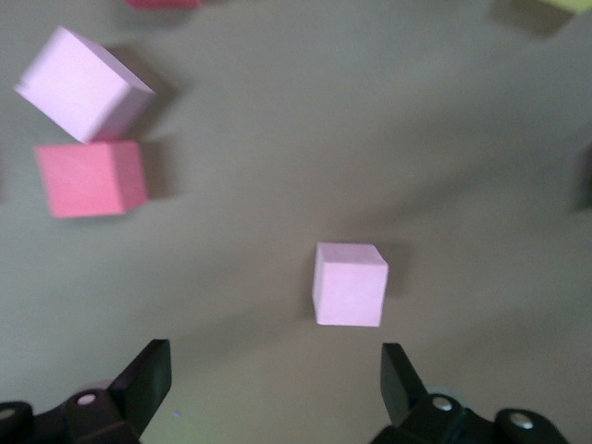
If the image's left-right axis were reversed, which side of the pink block at pixel [350, 270] would the light pink cube at pixel [85, 90] be on: right or left?
A: left
B: right
Answer:
B
Which of the image's two halves, left or right, should you print if you want the light pink cube at pixel [85, 90] out of the print?
A: left
B: right
Answer:
B
